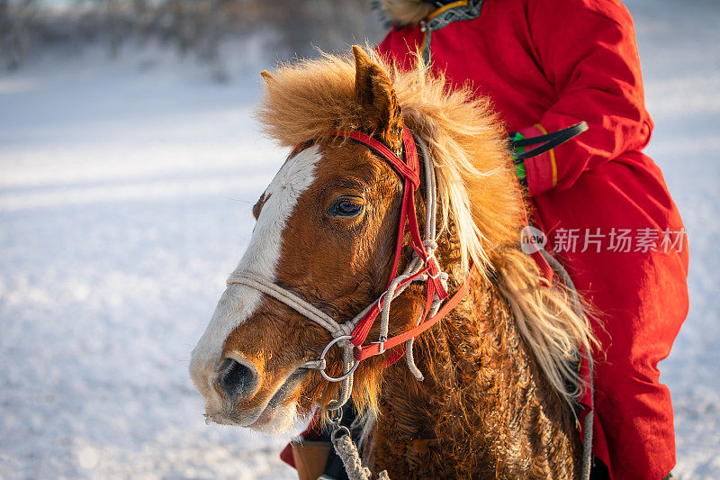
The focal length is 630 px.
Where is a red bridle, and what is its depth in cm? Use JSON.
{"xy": [417, 245], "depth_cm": 85.7}
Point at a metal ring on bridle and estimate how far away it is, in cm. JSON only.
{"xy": [326, 353], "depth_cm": 83.7}
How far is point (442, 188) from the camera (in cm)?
88.9
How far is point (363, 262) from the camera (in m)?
0.841
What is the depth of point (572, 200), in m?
1.129
